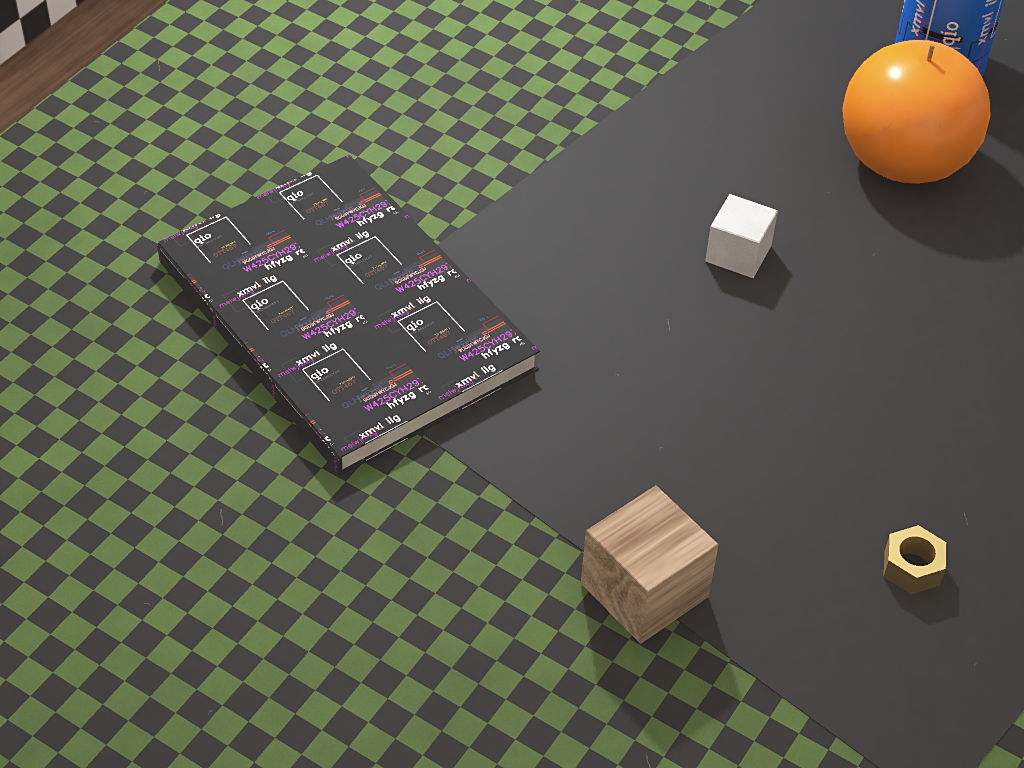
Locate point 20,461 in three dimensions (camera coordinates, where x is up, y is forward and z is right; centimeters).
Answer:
(-3.7, 91.0, -23.2)

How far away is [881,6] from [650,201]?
0.225 meters

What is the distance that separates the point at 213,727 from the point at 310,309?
231 mm

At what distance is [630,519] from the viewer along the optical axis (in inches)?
33.34

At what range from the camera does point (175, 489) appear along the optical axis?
0.902 m

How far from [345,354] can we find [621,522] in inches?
6.97

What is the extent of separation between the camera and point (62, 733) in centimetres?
81.7

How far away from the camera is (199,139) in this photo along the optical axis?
41.68 inches

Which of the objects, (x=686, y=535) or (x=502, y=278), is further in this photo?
(x=502, y=278)

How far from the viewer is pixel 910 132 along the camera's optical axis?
100.2 centimetres

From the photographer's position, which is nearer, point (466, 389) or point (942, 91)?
point (466, 389)

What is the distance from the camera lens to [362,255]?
984mm

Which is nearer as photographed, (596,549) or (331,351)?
(596,549)

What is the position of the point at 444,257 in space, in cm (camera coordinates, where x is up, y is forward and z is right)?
(6.5, 98.5, -3.4)

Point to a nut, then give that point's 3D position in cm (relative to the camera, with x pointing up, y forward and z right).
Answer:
(919, 547), at (-7.5, 88.5, 18.7)

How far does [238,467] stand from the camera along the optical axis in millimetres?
912

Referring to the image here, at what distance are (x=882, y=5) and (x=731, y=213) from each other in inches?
9.28

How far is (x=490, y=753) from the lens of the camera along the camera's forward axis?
0.816m
